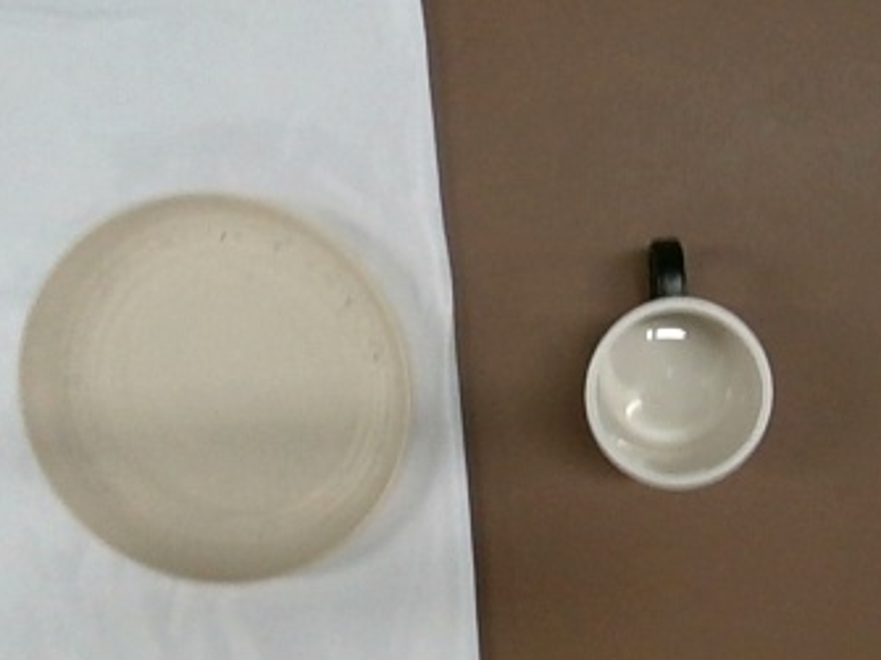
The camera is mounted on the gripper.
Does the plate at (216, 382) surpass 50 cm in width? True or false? false
